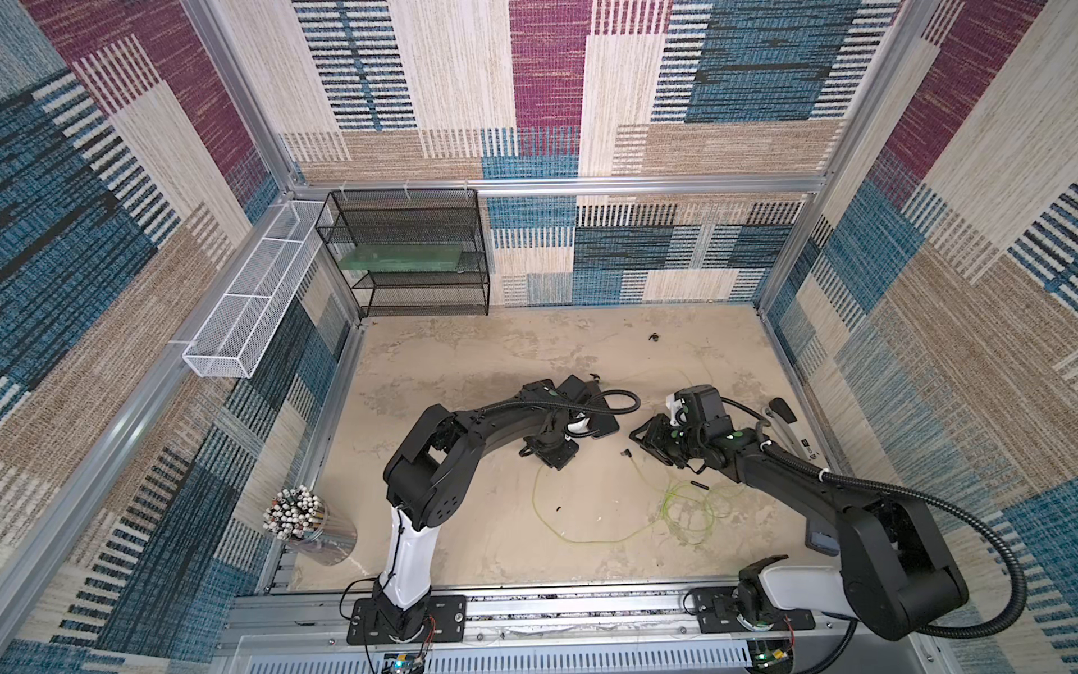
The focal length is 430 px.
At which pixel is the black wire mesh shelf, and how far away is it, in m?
(410, 252), 1.083 m
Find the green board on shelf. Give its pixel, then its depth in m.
(352, 257), 1.031 m
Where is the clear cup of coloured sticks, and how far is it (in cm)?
(296, 516), 68.3 cm
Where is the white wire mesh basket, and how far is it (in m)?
(268, 296), 0.727 m
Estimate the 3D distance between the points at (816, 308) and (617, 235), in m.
0.517
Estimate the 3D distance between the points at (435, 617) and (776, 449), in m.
0.630
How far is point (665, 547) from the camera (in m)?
0.826
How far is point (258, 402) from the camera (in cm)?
84.8
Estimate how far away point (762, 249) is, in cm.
113.1
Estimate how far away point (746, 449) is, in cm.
62.2
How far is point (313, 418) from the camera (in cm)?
104.8
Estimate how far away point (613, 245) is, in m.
1.127
